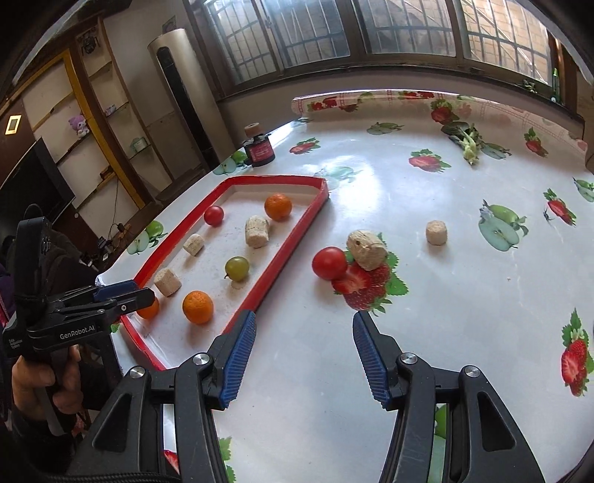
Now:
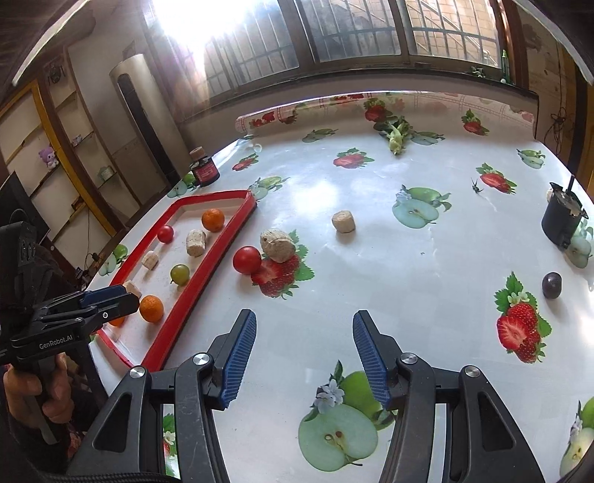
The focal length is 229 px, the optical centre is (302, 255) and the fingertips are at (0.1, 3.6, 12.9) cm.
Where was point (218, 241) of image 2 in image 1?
[291, 235]
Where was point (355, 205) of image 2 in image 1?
[442, 214]
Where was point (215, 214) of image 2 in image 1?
[282, 201]
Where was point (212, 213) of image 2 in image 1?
[280, 199]
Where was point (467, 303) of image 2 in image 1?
[541, 336]
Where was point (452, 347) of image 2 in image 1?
[529, 378]
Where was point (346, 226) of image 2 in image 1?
[440, 238]
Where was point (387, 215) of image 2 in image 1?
[475, 231]
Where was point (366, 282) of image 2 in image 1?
[462, 306]
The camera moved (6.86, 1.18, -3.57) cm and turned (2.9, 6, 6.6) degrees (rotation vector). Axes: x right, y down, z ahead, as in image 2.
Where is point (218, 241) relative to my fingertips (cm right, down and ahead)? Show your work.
Same point in image 1: (291, 235)
Lens distortion: too large to triangulate
Estimated depth: about 27.8 cm
Right of the camera: about -10.7 cm
Down from the camera: about -1.8 cm
From the fingertips = (right, down, depth) - fingertips = (-10.7, -1.8, 27.8) - (0.1, 3.6, 12.9) = (-10.8, -5.4, 14.9) cm
Between the fingers? no
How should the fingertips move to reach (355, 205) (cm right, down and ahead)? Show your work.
Same point in image 1: (442, 214)
Lens distortion: too large to triangulate
Estimated depth: about 29.5 cm
Right of the camera: about 7.1 cm
Down from the camera: about -6.8 cm
From the fingertips = (right, down, depth) - fingertips = (7.1, -6.8, 29.5) - (0.1, 3.6, 12.9) = (7.0, -10.4, 16.6) cm
Between the fingers? no
